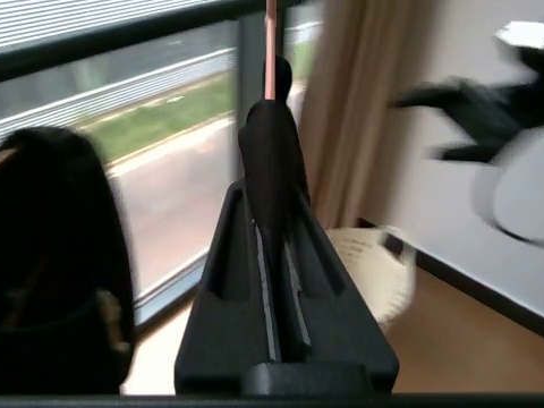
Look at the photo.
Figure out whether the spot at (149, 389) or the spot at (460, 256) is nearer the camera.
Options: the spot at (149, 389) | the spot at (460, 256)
the spot at (149, 389)
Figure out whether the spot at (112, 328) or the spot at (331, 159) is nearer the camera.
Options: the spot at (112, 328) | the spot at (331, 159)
the spot at (112, 328)
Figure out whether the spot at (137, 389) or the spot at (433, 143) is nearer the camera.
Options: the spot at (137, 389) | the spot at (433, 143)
the spot at (137, 389)
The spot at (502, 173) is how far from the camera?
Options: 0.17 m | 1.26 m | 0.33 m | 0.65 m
1.26 m
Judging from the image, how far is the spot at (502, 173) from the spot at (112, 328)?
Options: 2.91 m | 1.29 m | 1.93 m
1.29 m
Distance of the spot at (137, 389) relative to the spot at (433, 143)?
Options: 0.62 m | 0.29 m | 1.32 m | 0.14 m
1.32 m
